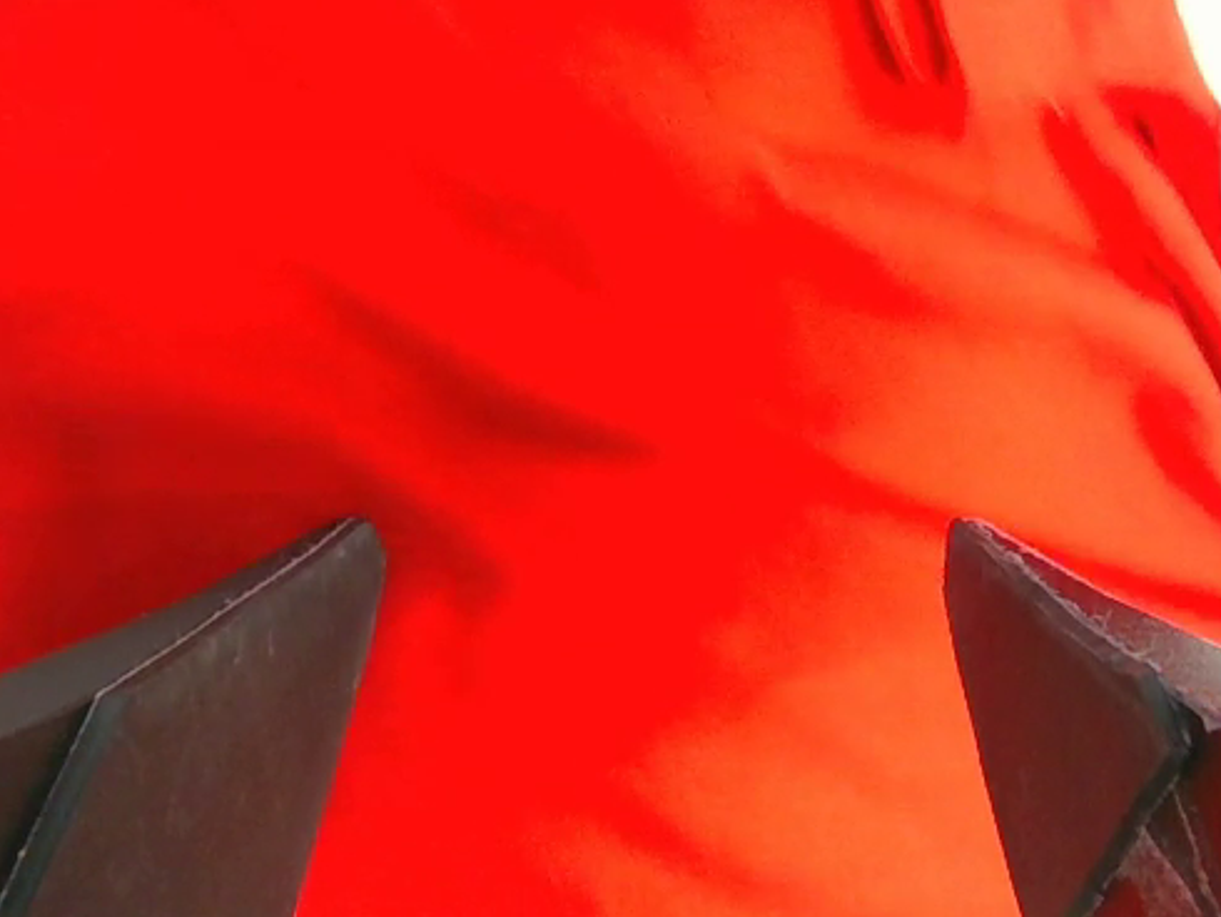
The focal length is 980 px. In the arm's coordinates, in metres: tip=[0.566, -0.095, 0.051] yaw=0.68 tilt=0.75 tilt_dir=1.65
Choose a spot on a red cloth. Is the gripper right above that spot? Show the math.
Red cloth: at (664, 193)
Where the gripper would land: (598, 489)
Gap right in the image ≈ 0.010 m
Gap up in the image ≈ 0.051 m
Image right, in the arm's axes = (cos(yaw), sin(yaw)) = (cos(0.68), sin(0.68)) = (0.778, 0.629)
Image up, in the arm's axes = (-sin(yaw), cos(yaw)) = (-0.629, 0.778)
Move = gap right × image right + gap up × image up = 0.010 × (0.778, 0.629) + 0.051 × (-0.629, 0.778) = (-0.024, 0.046) m
Target = tip + move = (0.566, -0.095) + (-0.024, 0.046) = (0.542, -0.049) m
Distance to move = √((-0.024)² + 0.046²) = 0.052 m
Lined up (within 0.02 m)? 0.052 ≥ 0.02, so no
